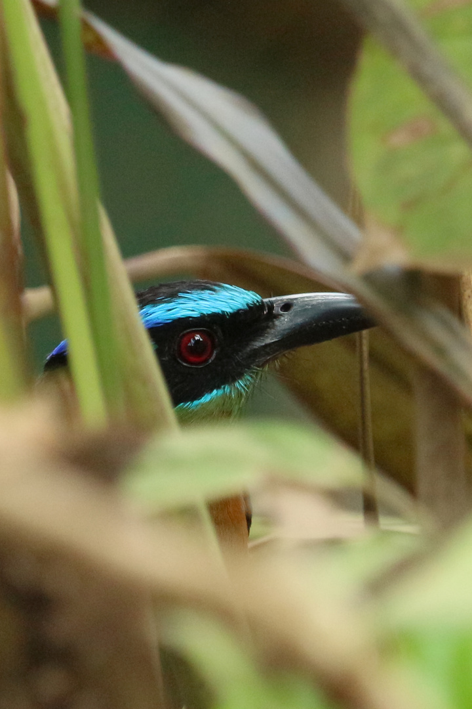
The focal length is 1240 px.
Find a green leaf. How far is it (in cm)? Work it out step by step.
Position in the image: (236, 461)
Edges: (126, 476), (351, 453)
Apparent span = sqrt((351 - 126)**2 + (476 - 453)**2) = 226 px
True span ~ 4.6 cm
Depth = focal length * true span / apparent span = 1240 * 4.6 / 226 = 25.2 cm
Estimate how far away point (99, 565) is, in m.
0.25
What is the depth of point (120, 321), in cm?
32.7
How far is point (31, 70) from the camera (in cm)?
33.1
